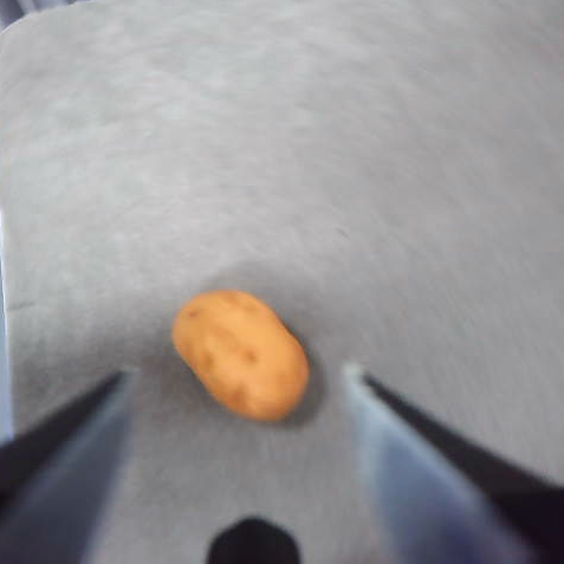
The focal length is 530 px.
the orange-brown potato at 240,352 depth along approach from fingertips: 14.7 centimetres.
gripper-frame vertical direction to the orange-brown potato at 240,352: Down.
